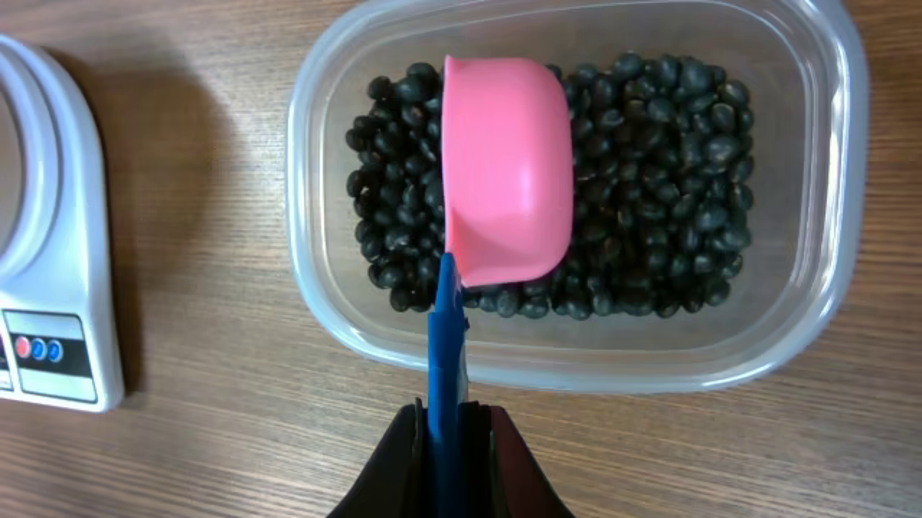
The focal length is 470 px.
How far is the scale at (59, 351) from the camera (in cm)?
27.7
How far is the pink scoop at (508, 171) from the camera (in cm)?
13.7
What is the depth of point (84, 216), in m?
0.26
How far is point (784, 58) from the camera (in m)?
0.16
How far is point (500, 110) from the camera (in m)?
0.13
